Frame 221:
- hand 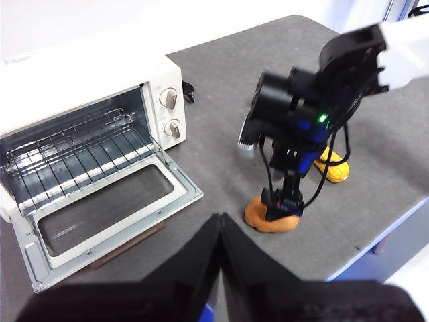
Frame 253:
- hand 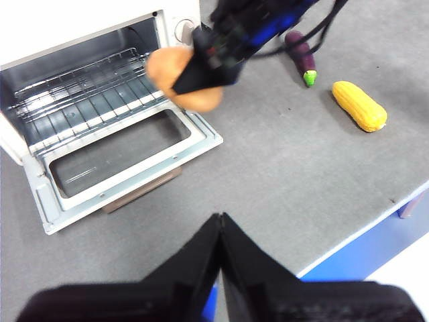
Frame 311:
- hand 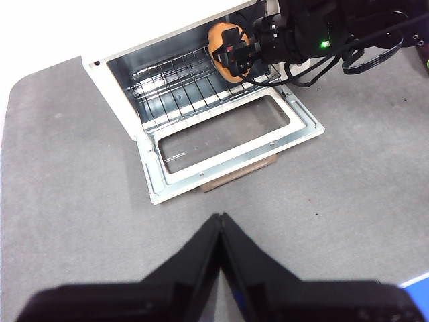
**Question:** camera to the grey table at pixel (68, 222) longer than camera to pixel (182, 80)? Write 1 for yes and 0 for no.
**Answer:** 0

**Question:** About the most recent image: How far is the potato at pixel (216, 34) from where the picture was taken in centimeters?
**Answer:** 50 centimeters

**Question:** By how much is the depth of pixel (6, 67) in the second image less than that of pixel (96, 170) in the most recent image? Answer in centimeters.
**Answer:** 19 centimeters

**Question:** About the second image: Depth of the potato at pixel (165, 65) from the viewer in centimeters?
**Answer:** 37 centimeters

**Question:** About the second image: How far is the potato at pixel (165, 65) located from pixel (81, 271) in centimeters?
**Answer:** 31 centimeters

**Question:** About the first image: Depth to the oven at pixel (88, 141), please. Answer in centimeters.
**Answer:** 64 centimeters

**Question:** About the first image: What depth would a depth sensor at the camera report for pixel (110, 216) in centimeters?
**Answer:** 57 centimeters

